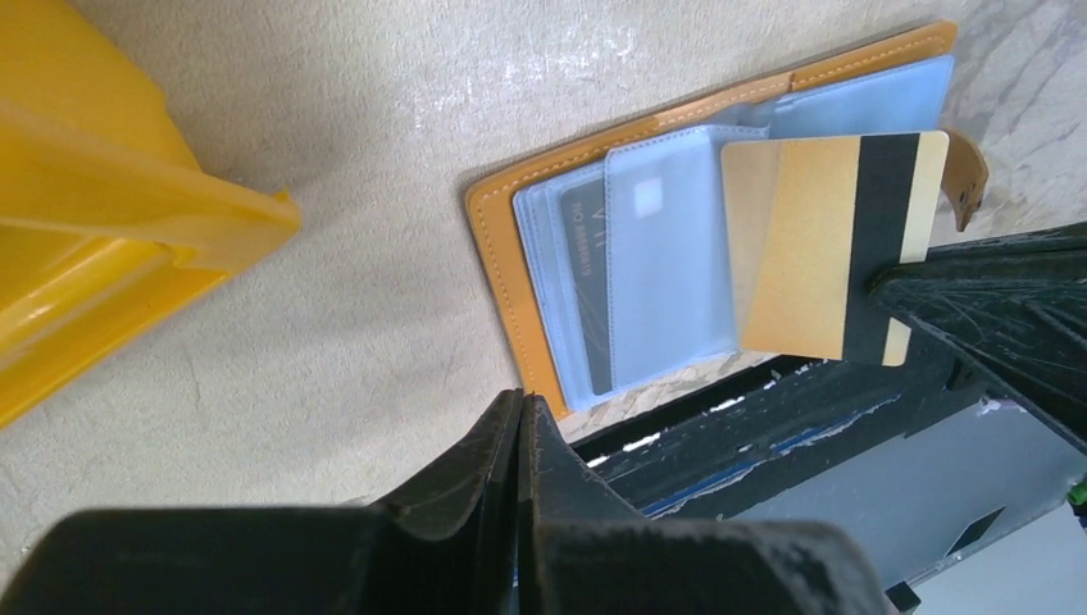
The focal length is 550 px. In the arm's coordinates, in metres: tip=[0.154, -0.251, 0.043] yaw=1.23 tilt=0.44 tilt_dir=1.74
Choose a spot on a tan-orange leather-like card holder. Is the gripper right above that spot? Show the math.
Tan-orange leather-like card holder: at (922, 44)
Spot straight below the gripper: (482, 324)
Gap right in the picture ≈ 0.144 m
Gap up in the picture ≈ 0.075 m
Picture right, in the arm's axes = (cos(yaw), sin(yaw)) = (cos(1.23), sin(1.23)) = (0.334, 0.942)
Picture up, in the arm's axes = (-sin(yaw), cos(yaw)) = (-0.942, 0.334)
Move = gap right × picture right + gap up × picture up = 0.144 × (0.334, 0.942) + 0.075 × (-0.942, 0.334) = (-0.023, 0.161) m
Target = tip + move = (0.154, -0.251) + (-0.023, 0.161) = (0.131, -0.090) m
Length of the move = √((-0.023)² + 0.161²) = 0.163 m
Lined up (within 0.02 m)? 0.163 ≥ 0.02, so no
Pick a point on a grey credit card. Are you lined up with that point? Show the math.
Grey credit card: at (582, 199)
Spot straight below the gripper: (482, 324)
Gap right in the picture ≈ 0.030 m
Gap up in the picture ≈ 0.040 m
Picture right, in the arm's axes = (cos(yaw), sin(yaw)) = (cos(1.23), sin(1.23)) = (0.334, 0.942)
Picture up, in the arm's axes = (-sin(yaw), cos(yaw)) = (-0.942, 0.334)
Move = gap right × picture right + gap up × picture up = 0.030 × (0.334, 0.942) + 0.040 × (-0.942, 0.334) = (-0.028, 0.042) m
Target = tip + move = (0.154, -0.251) + (-0.028, 0.042) = (0.126, -0.209) m
Length of the move = √((-0.028)² + 0.042²) = 0.050 m
Lined up (within 0.02 m)? 0.050 ≥ 0.02, so no
